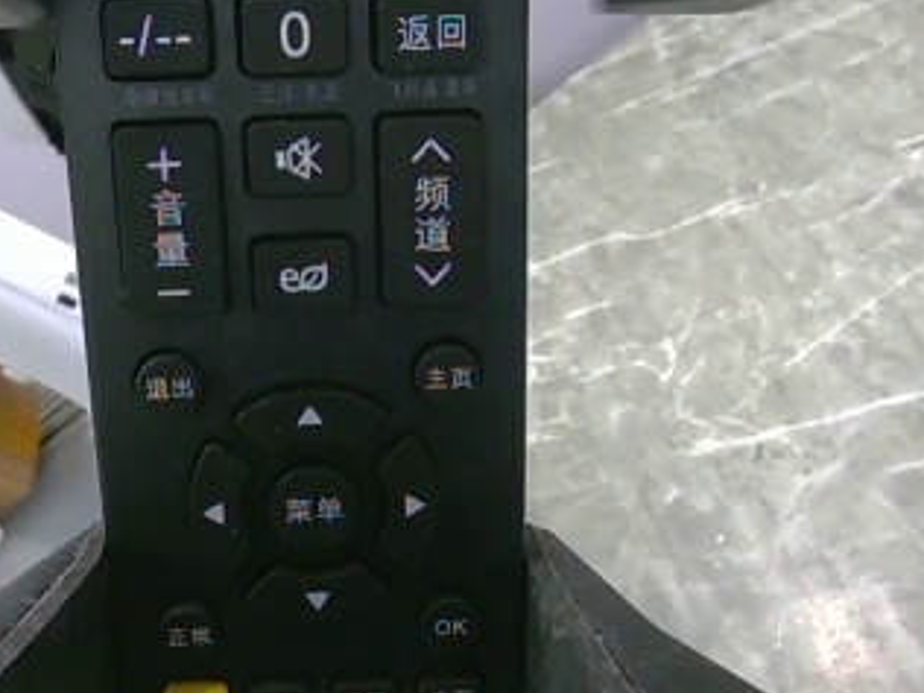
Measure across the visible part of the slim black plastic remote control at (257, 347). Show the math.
Actual size: about 4.6 cm
Edges: (89, 347), (524, 347)
Size in the image = 524 - 89 = 435 px
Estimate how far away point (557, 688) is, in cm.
9.6
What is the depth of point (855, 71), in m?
0.543
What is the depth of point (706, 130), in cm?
59.5
